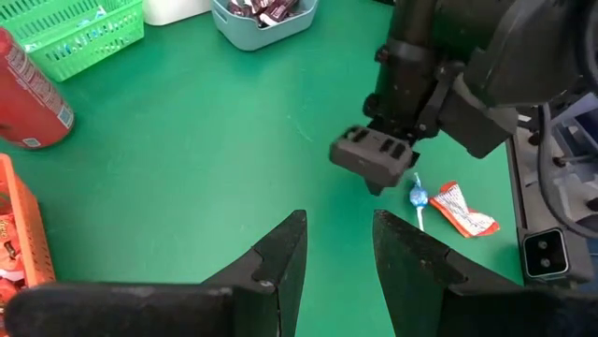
### In three-dimensional space, how far apart are the surface at (188, 246) and the surface at (532, 80), in m?
About 0.288 m.

### Could you estimate how far the surface at (503, 153) is from the camera, in m?
Looks like 0.394 m.

### Straight-line distance, the surface at (62, 307) to the surface at (393, 197), in m?
Estimated: 0.333 m.

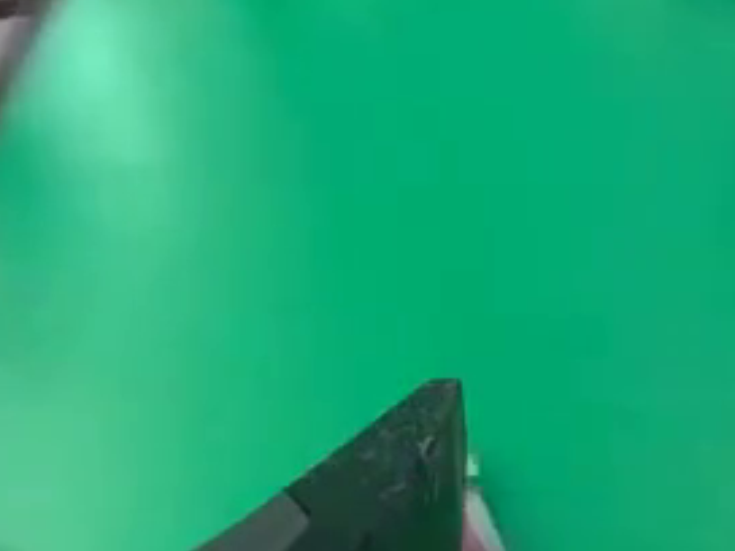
### In three-dimensional space, how far apart are the surface at (444, 233) and the surface at (544, 228), in m?
About 0.032 m.

### Could you estimate how far the surface at (166, 6) is from the camera, in m?
Looks like 0.393 m.

### Straight-line distance, the surface at (609, 257) to the surface at (166, 6), in m?
Estimated: 0.237 m.

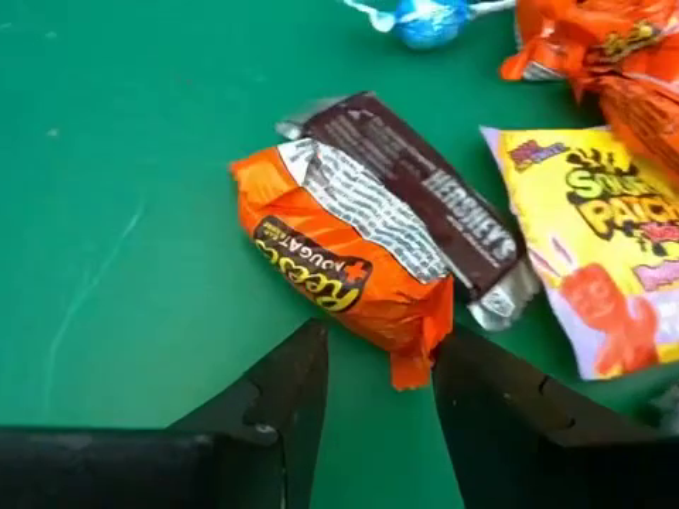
### In three-dimensional space, how far apart are the surface at (242, 217) and the surface at (652, 327), in m?
About 0.108 m.

### Could you estimate how far the surface at (58, 166) is from the camera, in m?
Looks like 0.124 m.

### Straight-line distance, the surface at (13, 392) to the surface at (623, 364), in m?
Estimated: 0.145 m.

